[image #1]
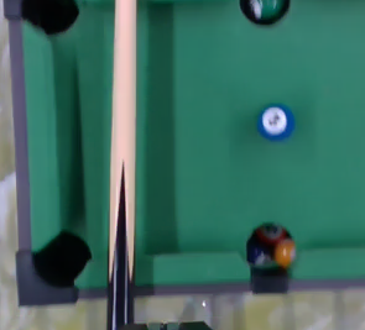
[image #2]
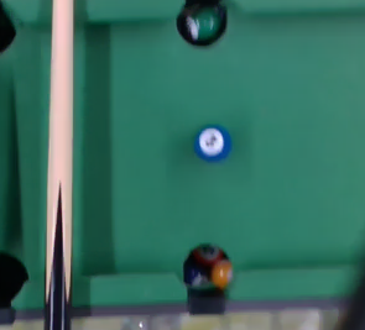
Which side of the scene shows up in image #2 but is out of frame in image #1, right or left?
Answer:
right
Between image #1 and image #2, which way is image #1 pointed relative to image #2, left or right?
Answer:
left
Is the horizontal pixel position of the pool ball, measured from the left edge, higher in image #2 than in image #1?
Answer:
no
